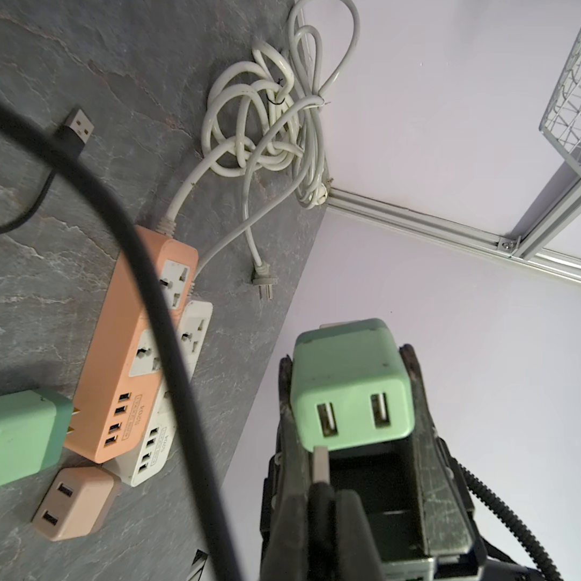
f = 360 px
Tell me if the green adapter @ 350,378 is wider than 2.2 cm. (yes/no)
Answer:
yes
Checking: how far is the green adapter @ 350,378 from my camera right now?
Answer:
That's 10.6 cm.
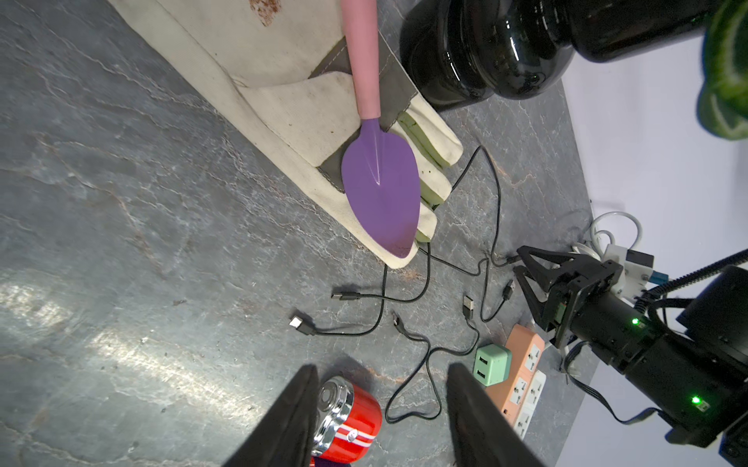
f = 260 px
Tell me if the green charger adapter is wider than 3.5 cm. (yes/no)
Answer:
yes
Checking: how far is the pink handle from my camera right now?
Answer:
That's 19.5 cm.
